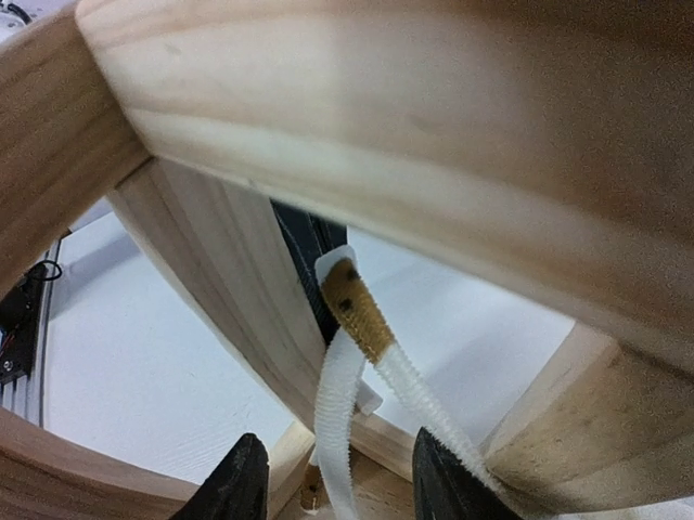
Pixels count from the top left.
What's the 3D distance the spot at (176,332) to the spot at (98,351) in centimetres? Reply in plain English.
I'd say 11.0 cm.
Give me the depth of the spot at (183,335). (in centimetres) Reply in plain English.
It's roughly 35.8 cm from the lens.
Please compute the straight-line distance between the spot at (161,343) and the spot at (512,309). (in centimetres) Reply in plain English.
Around 35.3 cm.
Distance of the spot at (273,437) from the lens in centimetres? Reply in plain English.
Somewhere near 27.9 cm.
